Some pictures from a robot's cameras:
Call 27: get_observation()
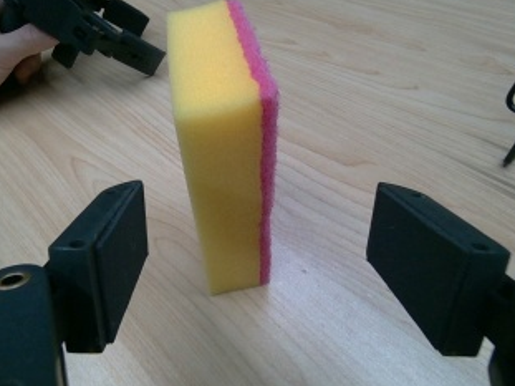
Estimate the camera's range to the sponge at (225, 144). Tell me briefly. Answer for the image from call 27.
Around 10.4 cm.
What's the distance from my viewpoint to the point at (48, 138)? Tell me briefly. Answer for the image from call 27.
Estimated at 25.7 cm.
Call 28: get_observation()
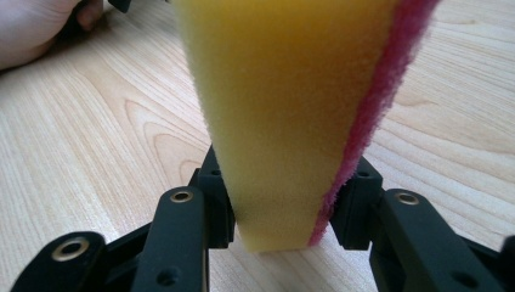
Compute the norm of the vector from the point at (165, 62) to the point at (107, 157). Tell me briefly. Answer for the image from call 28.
Around 9.2 cm.
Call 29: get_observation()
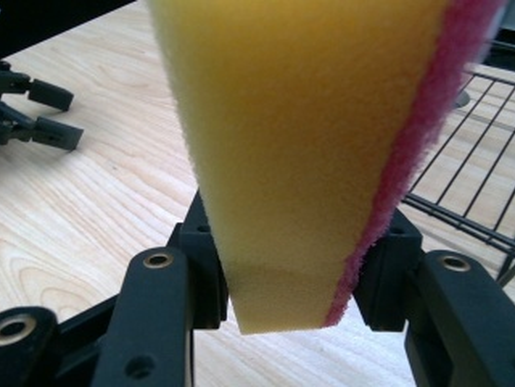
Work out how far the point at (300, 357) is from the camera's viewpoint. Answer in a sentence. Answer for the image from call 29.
It's 19.8 cm away.
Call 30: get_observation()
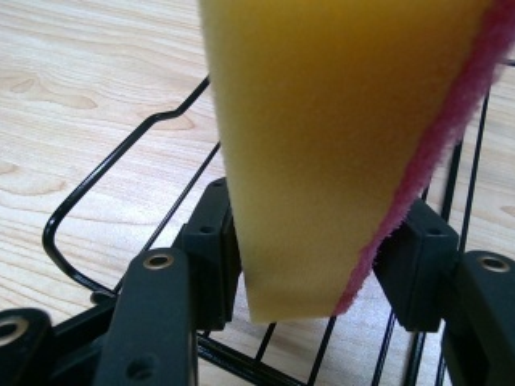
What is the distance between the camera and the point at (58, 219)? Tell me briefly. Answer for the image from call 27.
Maybe 20.8 cm.
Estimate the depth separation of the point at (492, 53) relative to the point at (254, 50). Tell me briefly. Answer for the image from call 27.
20.5 cm.
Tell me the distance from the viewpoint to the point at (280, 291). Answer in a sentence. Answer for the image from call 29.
The camera is 7.9 cm from the point at (280, 291).
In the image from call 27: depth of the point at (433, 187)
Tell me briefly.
22.0 cm, roughly.
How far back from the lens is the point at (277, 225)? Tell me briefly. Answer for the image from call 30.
6.0 cm from the camera.
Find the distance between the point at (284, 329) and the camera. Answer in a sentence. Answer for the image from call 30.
The point at (284, 329) sits about 14.2 cm away.
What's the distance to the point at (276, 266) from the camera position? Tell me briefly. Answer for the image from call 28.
Somewhere near 11.4 cm.
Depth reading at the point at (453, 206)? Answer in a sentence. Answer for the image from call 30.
That's 17.0 cm.
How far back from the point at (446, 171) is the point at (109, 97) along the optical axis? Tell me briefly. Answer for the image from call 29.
12.2 cm more distance.
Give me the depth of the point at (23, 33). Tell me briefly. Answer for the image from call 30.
27.4 cm.
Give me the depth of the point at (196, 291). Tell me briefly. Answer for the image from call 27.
Approximately 17.7 cm.
